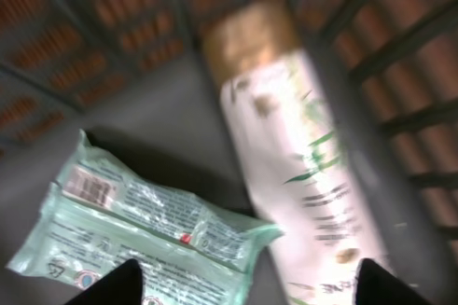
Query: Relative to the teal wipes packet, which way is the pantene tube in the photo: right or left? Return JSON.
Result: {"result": "right"}
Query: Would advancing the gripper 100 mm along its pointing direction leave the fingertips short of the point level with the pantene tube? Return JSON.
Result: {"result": false}
